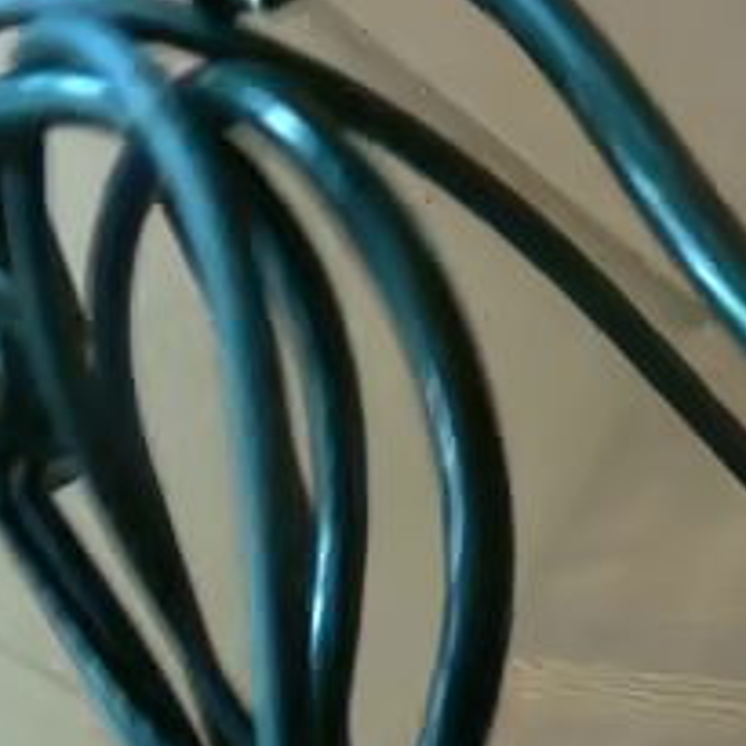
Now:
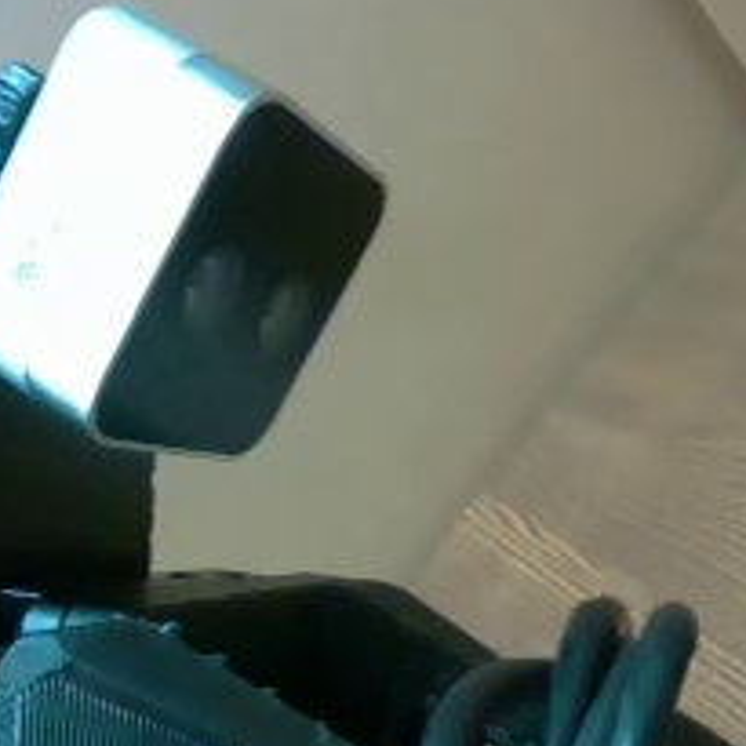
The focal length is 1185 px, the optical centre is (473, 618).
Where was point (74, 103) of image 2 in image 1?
out of view
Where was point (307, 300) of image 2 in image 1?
moved
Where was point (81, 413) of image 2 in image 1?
moved
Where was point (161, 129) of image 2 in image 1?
out of view
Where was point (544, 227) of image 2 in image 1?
[513, 426]
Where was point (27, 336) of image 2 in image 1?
out of view
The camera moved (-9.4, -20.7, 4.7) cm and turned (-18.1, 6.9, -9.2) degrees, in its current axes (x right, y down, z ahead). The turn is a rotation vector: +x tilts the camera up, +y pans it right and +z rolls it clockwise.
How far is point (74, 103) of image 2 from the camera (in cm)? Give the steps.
Same point in image 1: out of view, so can't triangulate
Depth by eye ≈ 12.8 cm
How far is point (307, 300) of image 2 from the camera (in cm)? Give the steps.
Same point in image 1: it moved, so can't triangulate
Depth by eye ≈ 15.2 cm
